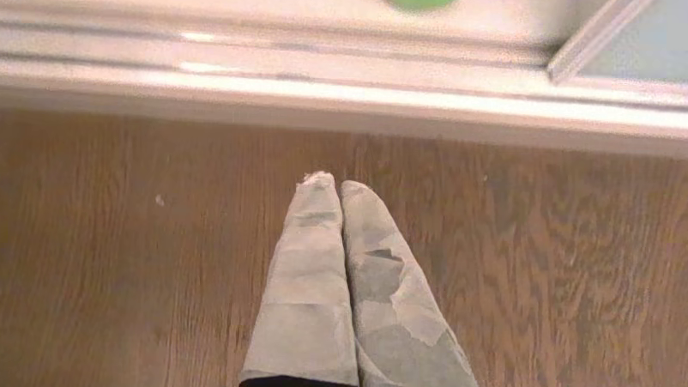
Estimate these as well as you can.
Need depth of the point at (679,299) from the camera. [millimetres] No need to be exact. 709 millimetres
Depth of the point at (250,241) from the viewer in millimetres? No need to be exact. 648 millimetres
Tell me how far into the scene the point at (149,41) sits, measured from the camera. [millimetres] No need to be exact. 628 millimetres
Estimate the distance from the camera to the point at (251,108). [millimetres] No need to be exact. 662 millimetres
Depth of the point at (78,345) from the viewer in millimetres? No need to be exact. 586 millimetres
